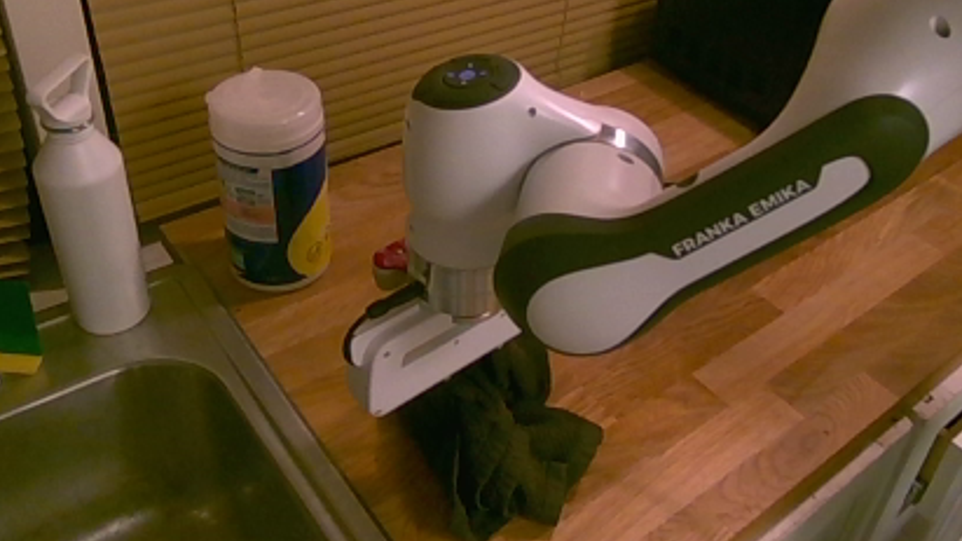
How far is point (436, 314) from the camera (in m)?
0.675
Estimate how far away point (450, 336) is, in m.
0.702
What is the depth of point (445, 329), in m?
0.694
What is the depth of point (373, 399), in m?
0.675
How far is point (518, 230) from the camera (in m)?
0.560
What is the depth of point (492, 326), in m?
0.728
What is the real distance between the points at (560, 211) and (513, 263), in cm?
4.1
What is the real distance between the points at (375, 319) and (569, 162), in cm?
18.5
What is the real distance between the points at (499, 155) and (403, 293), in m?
0.139
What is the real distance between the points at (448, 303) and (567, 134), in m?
0.158
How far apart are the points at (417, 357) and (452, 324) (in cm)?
3.5
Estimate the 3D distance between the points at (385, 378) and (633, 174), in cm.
24.0
